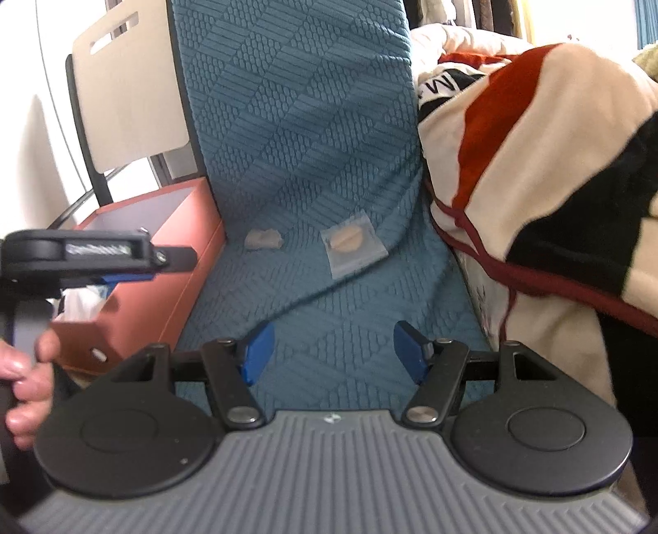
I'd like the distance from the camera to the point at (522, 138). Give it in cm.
20.8 centimetres
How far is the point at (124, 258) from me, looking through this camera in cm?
13.3 centimetres
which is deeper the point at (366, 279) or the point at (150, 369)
the point at (366, 279)
